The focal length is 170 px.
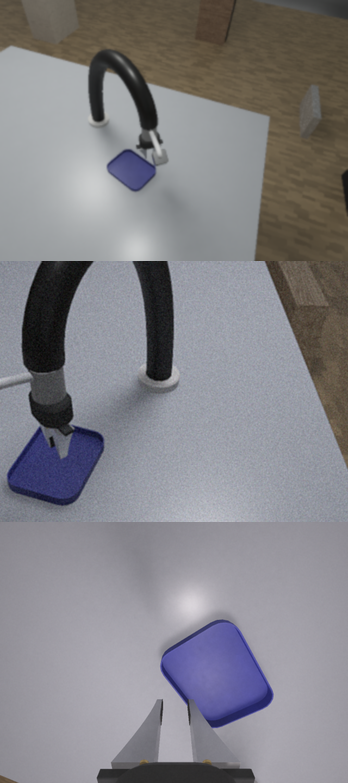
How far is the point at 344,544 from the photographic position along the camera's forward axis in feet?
0.649

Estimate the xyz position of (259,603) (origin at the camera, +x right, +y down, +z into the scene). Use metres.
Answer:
(0.116, -0.067, 0.228)

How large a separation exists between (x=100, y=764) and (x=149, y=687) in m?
0.244

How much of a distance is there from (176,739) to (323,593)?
33.5 cm

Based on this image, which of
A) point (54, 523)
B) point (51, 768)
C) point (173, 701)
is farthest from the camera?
point (51, 768)

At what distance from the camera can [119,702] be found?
1.004 feet

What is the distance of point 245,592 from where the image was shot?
8.79 inches

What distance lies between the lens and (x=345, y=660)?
0.254 m

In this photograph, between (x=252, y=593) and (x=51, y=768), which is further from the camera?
(x=51, y=768)

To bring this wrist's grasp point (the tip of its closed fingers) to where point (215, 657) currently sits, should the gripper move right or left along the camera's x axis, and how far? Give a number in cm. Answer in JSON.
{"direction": "right", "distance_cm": 6.3}

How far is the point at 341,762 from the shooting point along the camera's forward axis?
0.339 meters

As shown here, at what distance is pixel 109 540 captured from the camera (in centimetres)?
20.7

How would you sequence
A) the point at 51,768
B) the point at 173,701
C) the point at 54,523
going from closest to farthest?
the point at 54,523 → the point at 173,701 → the point at 51,768

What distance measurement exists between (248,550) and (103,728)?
0.381m

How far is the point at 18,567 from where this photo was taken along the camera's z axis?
22.4cm

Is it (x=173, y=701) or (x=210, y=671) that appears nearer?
(x=210, y=671)

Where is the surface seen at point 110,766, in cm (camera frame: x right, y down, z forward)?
(-14.2, 25.5, 37.8)

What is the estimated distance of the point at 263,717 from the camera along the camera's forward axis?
0.996 feet

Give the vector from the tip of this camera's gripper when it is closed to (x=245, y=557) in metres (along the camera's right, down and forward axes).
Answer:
(0.086, -0.168, 0.039)

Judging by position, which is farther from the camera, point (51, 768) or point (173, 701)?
point (51, 768)

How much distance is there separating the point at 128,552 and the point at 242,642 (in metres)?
0.196

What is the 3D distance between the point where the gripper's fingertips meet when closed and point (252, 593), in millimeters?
174

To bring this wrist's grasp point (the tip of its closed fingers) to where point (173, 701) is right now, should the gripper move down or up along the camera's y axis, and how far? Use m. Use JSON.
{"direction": "down", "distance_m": 0.036}

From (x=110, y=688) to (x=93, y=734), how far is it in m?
0.125

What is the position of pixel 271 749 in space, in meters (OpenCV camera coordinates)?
(0.193, 0.194, 0.335)

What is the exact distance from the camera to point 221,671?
0.878 ft

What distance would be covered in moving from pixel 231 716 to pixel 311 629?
18.2cm
